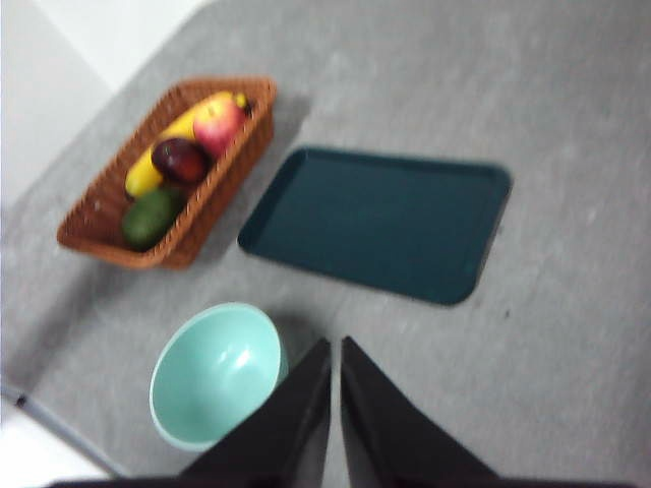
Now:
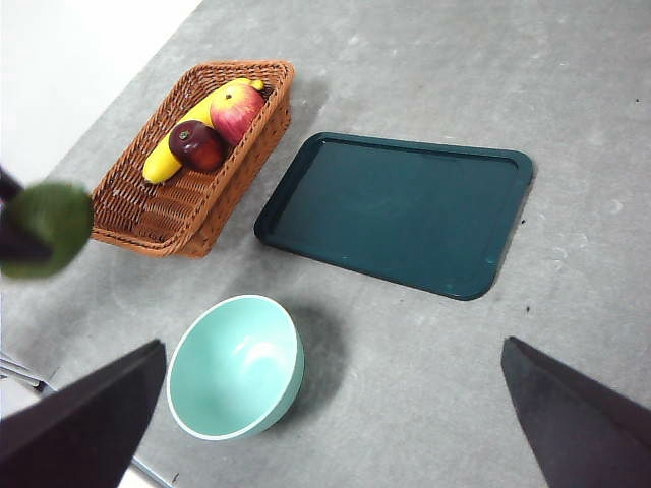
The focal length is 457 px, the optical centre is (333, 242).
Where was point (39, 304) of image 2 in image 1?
[18, 317]
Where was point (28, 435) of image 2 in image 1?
on the gripper
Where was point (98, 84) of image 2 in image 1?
[80, 99]
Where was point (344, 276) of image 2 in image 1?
[328, 285]
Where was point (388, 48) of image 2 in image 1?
[369, 65]
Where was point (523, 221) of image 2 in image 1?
[501, 229]
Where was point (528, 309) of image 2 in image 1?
[508, 314]
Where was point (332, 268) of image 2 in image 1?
[316, 278]
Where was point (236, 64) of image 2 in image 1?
[219, 80]
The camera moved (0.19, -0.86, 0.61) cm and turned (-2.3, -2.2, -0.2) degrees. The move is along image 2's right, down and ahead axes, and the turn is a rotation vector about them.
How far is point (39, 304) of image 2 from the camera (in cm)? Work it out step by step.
Same point in image 1: (18, 317)
Lens distortion: small
Without the rotation = (18, 317) rotated by (2.3, 2.2, 0.2) degrees = (45, 296)
Shift in y = 296 - 304 = -8 px, too small to triangulate
Estimated depth ≈ 59.3 cm
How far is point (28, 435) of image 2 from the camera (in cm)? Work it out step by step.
Same point in image 1: it moves with the camera, so can't triangulate
Estimated depth ≈ 7.7 cm
